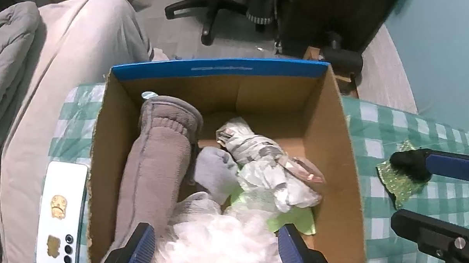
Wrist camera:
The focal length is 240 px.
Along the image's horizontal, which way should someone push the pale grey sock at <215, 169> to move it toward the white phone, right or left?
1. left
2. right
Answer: 1.
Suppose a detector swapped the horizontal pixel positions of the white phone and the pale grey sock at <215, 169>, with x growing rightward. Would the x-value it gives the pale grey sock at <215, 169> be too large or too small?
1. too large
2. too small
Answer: 2.
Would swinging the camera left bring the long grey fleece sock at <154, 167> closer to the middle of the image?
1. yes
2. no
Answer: 1.
